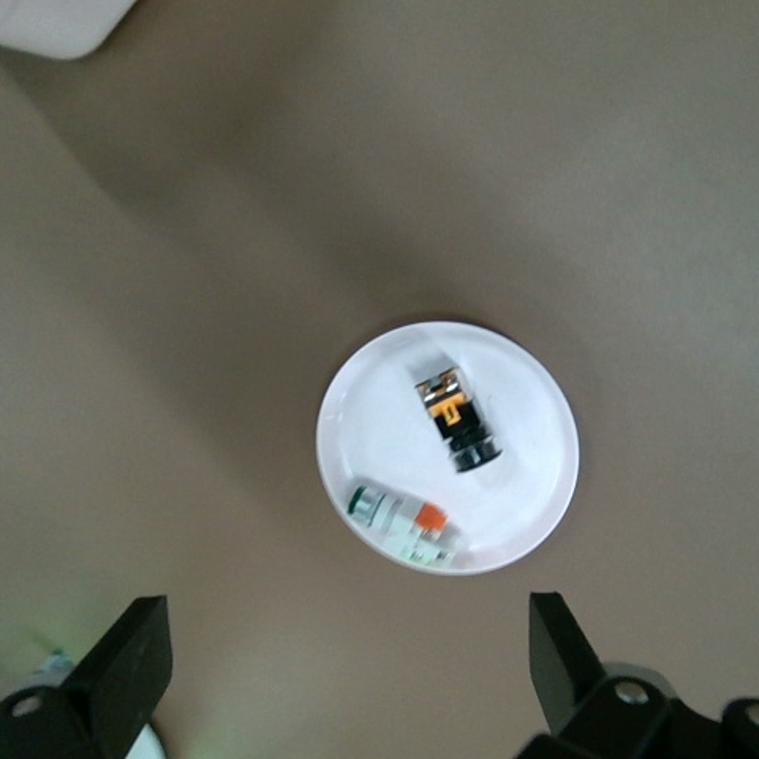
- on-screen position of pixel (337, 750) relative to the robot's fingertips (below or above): below
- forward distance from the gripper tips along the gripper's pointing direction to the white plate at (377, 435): 28.6 cm
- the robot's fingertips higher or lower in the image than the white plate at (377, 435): lower
